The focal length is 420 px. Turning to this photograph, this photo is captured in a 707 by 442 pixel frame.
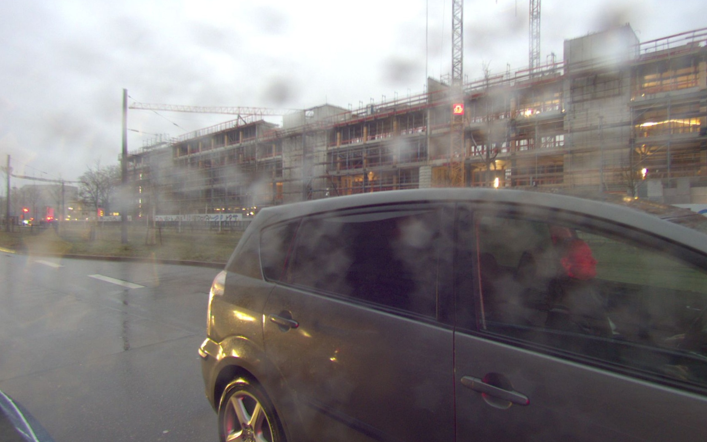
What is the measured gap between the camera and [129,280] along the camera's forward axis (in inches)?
398

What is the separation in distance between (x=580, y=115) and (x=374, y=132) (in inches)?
1228

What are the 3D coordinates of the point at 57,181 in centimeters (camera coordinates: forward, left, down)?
(3714, 2591, -332)

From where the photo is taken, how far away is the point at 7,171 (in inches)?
2129

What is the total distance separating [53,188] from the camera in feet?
122

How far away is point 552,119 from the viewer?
43237 mm

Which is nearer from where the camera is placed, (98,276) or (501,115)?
(501,115)

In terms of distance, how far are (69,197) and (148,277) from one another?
34206 mm

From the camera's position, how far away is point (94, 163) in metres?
30.6

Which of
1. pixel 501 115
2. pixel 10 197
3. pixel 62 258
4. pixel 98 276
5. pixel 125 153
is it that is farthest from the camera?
pixel 10 197

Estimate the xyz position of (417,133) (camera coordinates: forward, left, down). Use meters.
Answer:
(53.88, -8.33, -10.89)

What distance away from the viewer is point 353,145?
61801mm

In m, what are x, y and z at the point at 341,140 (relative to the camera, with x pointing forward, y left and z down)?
(68.34, 1.91, -12.72)

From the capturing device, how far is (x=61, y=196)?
123 ft

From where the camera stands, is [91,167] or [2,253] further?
[91,167]

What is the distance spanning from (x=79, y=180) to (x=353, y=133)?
1666 inches

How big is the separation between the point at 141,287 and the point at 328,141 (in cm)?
5862

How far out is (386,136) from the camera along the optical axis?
190 feet

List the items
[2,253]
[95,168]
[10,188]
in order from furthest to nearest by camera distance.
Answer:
[10,188], [95,168], [2,253]

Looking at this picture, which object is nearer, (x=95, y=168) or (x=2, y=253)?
(x=2, y=253)

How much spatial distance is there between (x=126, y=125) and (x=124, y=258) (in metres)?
16.3

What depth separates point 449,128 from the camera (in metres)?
50.8

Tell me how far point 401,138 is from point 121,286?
49375 mm
